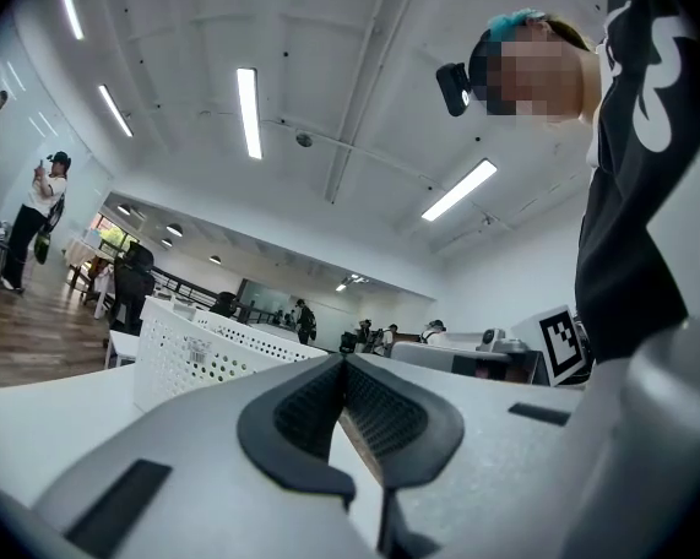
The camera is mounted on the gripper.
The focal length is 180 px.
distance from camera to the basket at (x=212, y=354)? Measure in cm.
~22.4 centimetres.
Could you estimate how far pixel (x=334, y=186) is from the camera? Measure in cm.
~303.9 centimetres.
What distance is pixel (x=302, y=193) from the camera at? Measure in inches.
~130.7 inches.
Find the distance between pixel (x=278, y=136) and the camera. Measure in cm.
~236.0 centimetres.
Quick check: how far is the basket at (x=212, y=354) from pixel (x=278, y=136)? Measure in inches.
~131.6 inches.
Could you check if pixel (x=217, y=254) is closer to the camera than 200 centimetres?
No.
